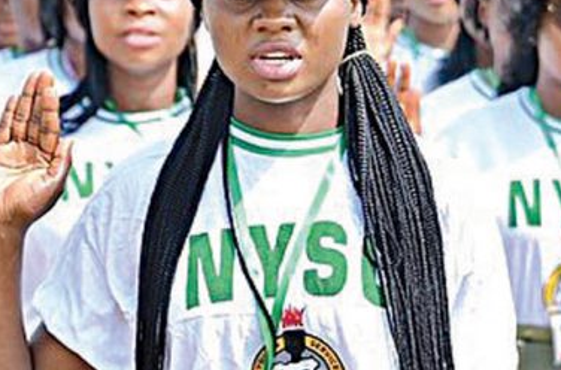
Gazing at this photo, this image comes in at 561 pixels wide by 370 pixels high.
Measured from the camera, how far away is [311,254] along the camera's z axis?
4.71 m

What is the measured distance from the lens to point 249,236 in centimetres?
474

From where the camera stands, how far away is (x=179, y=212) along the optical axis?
475 centimetres

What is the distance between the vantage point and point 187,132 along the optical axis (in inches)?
192

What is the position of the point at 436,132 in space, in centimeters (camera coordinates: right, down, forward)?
(47, -16, 785)

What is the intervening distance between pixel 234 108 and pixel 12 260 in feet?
1.72

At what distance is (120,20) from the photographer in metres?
6.97

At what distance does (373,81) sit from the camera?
4929 mm

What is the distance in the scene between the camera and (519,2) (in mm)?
7740

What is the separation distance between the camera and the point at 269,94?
4.72 m

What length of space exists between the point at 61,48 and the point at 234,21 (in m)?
3.34

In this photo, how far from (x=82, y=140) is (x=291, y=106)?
7.67 ft

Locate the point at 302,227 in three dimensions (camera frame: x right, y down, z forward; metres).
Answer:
(0.04, 0.08, 4.73)

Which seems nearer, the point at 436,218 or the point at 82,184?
the point at 436,218

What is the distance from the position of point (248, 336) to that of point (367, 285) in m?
0.23

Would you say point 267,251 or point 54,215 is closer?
point 267,251

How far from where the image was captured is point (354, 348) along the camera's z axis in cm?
467

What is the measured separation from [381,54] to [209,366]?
12.3ft

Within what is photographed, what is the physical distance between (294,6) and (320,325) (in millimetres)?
576

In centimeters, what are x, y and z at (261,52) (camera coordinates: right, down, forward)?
(-3, -24, 469)

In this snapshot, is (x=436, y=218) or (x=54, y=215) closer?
(x=436, y=218)
